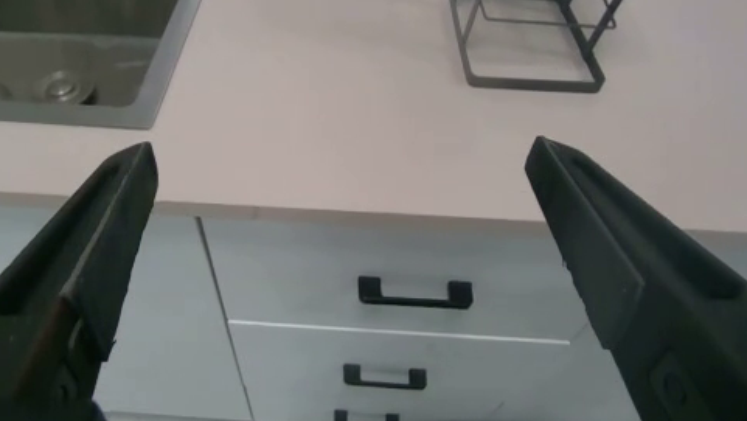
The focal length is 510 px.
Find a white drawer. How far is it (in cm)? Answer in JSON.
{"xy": [483, 370], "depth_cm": 59.7}
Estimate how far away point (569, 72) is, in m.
0.426
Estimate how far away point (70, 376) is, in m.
0.081
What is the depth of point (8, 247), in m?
0.406
